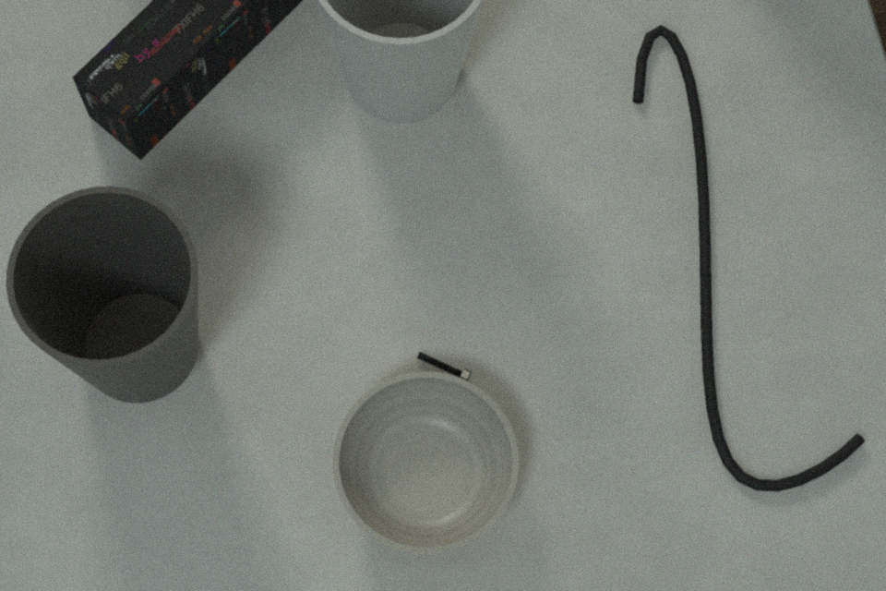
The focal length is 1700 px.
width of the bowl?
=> about 3.3 inches
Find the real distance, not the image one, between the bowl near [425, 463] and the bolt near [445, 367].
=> about 1.9 inches
